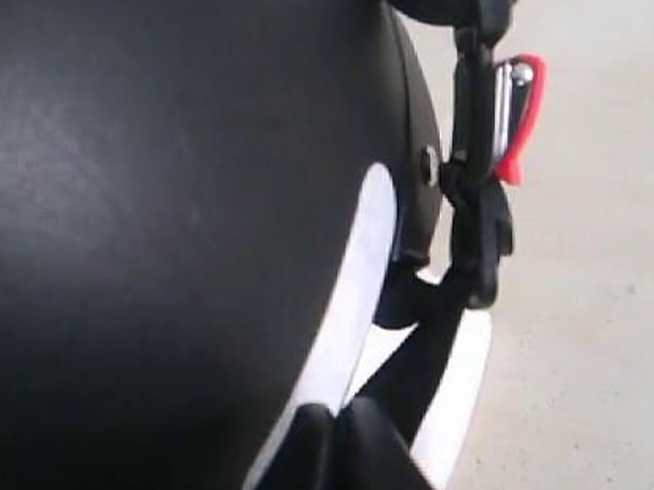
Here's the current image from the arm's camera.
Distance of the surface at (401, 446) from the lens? Roughly 0.099 metres from the viewpoint.
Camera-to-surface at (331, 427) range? I'd estimate 0.106 metres.
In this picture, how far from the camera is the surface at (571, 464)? It's roughly 0.387 metres from the lens.
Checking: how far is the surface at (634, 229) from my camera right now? It's about 0.409 metres away.
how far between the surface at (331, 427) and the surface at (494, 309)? Roughly 0.334 metres in a straight line.
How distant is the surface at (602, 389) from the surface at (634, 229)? 0.087 metres
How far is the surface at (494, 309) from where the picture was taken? About 0.427 metres.
